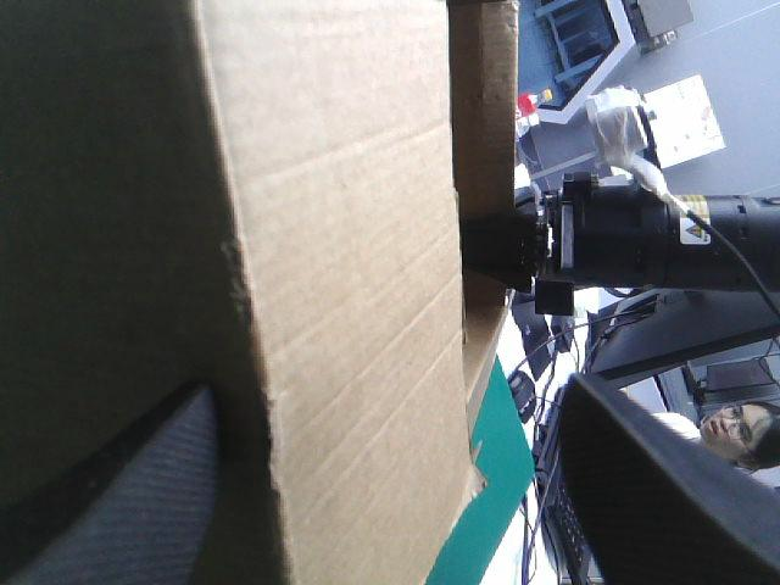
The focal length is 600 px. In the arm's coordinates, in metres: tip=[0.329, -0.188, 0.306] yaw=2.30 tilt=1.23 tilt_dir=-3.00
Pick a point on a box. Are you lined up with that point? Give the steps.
Box: pixel (228, 204)
Going straight down, the gripper lands at: (315, 437)
Offset right in the picture ≈ -0.045 m
Offset up in the picture ≈ 0.028 m
Picture right, in the arm's axes = (cos(yaw), sin(yaw)) = (cos(2.30), sin(2.30)) = (-0.666, 0.746)
Picture up, in the arm's axes = (-sin(yaw), cos(yaw)) = (-0.746, -0.666)
Move = offset right * picture right + offset up * picture up = -0.045 * (-0.666, 0.746) + 0.028 * (-0.746, -0.666) = (0.009, -0.052) m
Target = tip + move = (0.329, -0.188) + (0.009, -0.052) = (0.338, -0.240) m
Distance to move = sqrt(0.009^2 + (-0.052)^2) = 0.053 m
Lined up (within 0.02 m)? 0.053 >= 0.02, so no
